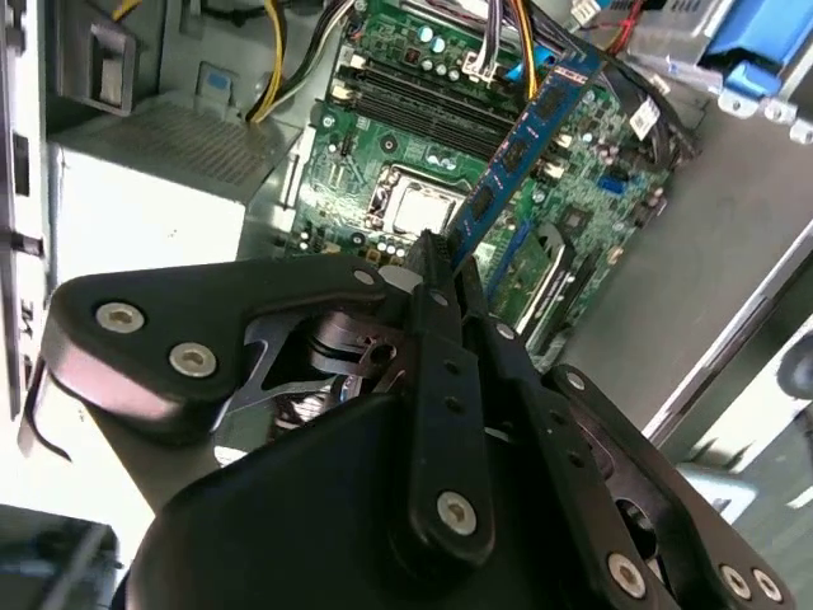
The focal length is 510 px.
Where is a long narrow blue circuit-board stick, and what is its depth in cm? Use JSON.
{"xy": [560, 92], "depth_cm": 13.9}
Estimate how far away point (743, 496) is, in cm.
50.9
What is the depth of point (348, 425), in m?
0.081
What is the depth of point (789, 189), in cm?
26.1
